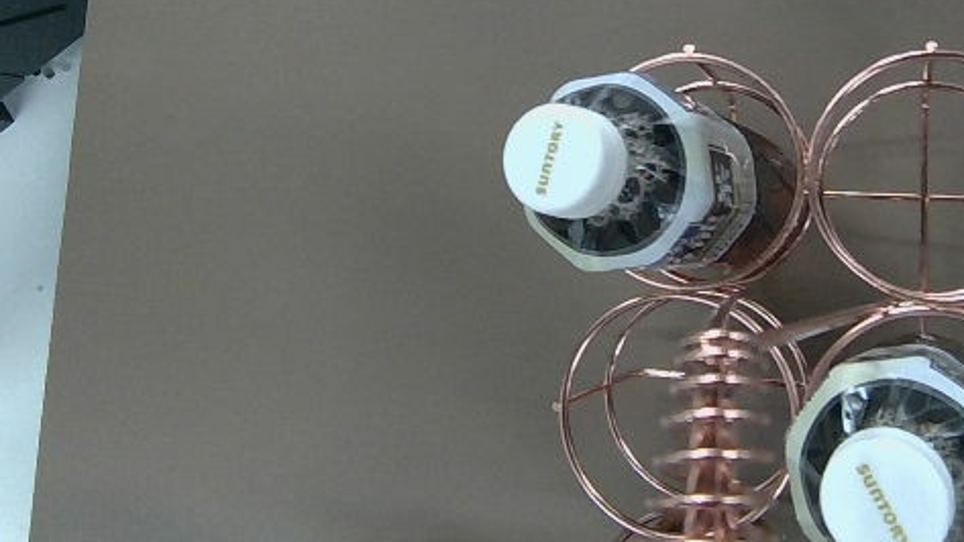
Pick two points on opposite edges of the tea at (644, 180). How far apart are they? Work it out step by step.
Actual size ~ 6.5 cm
Opposite edges: (600, 269), (686, 98)
Apparent size = sqrt((686 - 600)**2 + (269 - 98)**2) = 191 px
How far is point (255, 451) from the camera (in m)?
0.49
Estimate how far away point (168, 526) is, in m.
0.49
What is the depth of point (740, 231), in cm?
38.8
